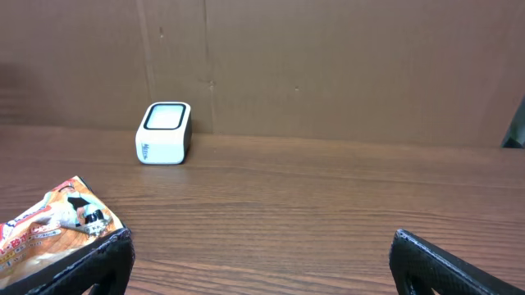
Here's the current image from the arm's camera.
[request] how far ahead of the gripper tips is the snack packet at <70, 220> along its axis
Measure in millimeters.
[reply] approximately 170 millimeters
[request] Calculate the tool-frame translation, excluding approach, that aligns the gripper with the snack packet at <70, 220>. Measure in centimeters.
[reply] left 22.2 centimeters, then down 13.4 centimeters
